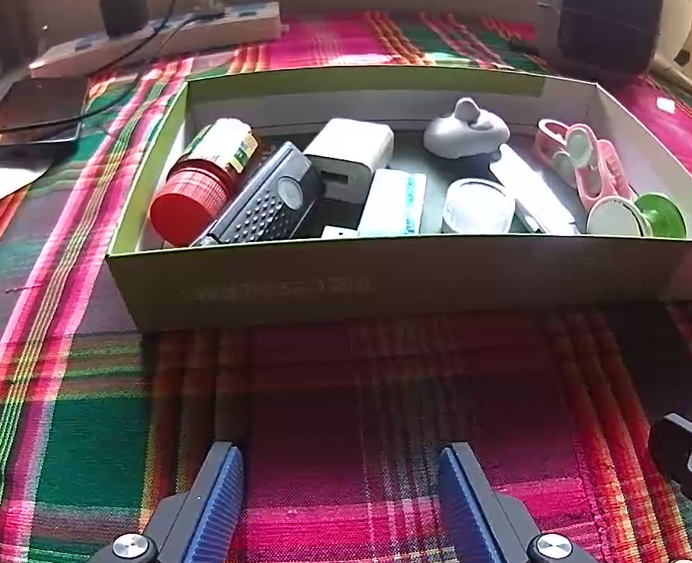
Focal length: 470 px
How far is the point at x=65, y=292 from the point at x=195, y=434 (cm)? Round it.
Roughly 9 centimeters in a straight line.
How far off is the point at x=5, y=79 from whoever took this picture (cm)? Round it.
44 centimeters.
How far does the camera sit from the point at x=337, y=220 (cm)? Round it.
19 centimeters or so.
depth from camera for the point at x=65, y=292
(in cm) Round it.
Roughly 17 centimeters.
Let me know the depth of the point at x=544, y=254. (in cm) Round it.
14 centimeters or so.
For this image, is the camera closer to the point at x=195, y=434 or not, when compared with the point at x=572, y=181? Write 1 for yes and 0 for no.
1
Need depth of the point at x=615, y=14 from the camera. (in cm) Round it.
The point at x=615, y=14 sits about 32 centimeters away.
